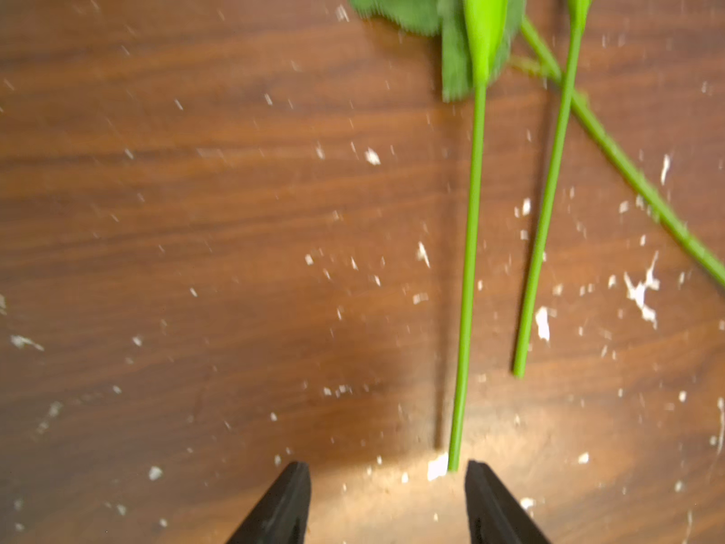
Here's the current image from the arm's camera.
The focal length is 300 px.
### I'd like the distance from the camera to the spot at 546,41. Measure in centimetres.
I'd say 16.5 centimetres.

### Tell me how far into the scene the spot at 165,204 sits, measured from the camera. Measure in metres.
0.143 metres from the camera.

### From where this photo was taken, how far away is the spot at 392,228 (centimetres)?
14.8 centimetres from the camera.

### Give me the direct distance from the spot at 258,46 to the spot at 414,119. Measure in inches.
Best guess: 3.1 inches.

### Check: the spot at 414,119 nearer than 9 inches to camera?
Yes

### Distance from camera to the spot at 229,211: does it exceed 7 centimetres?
Yes

